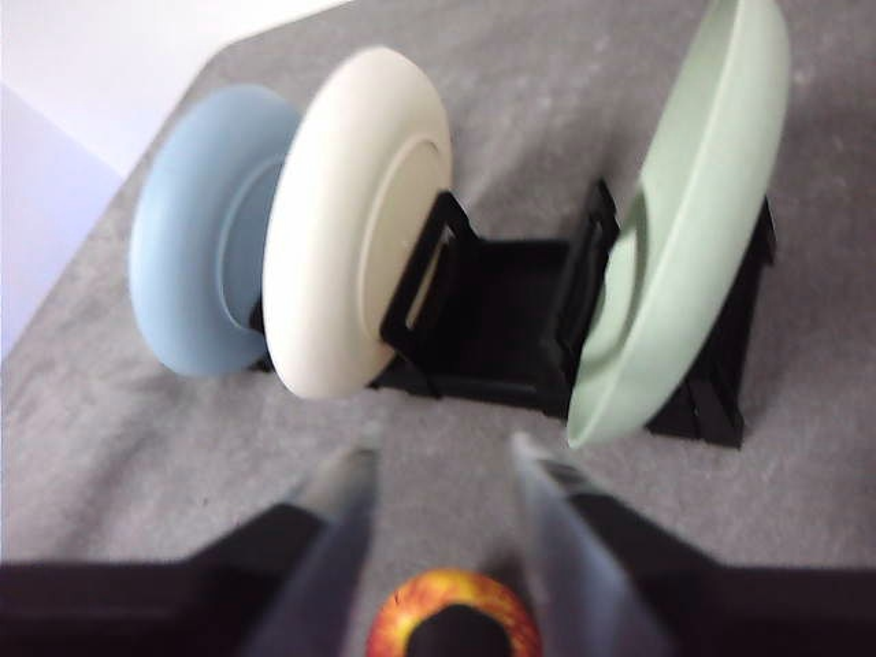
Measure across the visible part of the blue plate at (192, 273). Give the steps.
Physical span ≈ 18.5 cm
Opposite edges: (186, 375), (228, 88)
Span in the image = √((228 − 186)² + (375 − 88)²) = 290 px
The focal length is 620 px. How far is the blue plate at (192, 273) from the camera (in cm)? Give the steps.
Distance = focal length × physical span ÷ span in the image = 620 × 18.5 ÷ 290 = 39.6 cm
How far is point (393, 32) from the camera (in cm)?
68.2
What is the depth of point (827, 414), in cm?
28.0
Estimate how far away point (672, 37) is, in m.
0.455
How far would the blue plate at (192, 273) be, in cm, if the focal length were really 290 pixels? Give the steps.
Distance = focal length × physical span ÷ span in the image = 290 × 18.5 ÷ 290 = 18.5 cm
